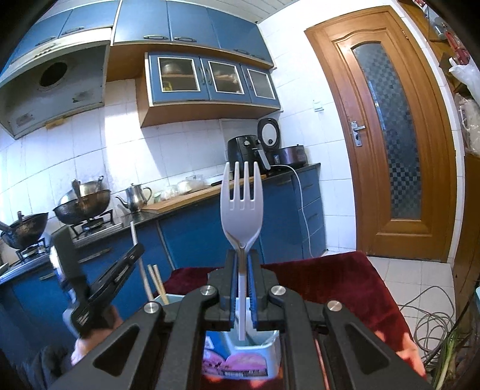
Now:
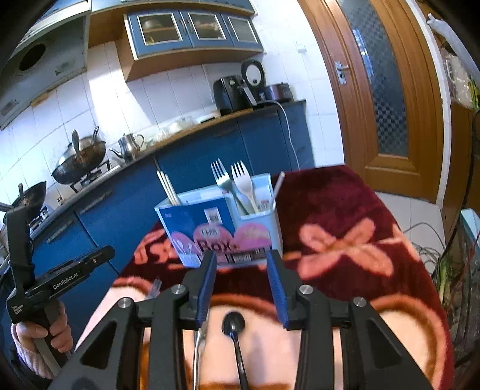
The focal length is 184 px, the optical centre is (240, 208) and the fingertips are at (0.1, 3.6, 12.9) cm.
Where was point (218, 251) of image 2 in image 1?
[209, 366]
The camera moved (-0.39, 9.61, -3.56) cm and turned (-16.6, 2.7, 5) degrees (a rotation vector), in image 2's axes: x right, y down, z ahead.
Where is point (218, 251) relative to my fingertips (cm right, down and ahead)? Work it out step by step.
In image 1: (209, 366)
Lens distortion: too large to triangulate
Estimated depth ≈ 27.5 cm
Right of the camera ≈ -3.3 cm
Down from the camera ≈ 6.7 cm
Offset = (right, down, depth) - fingertips = (-3.3, 6.7, 27.5) - (0.1, 3.6, 12.9) = (-3.4, 3.1, 14.6) cm
Between the fingers? no
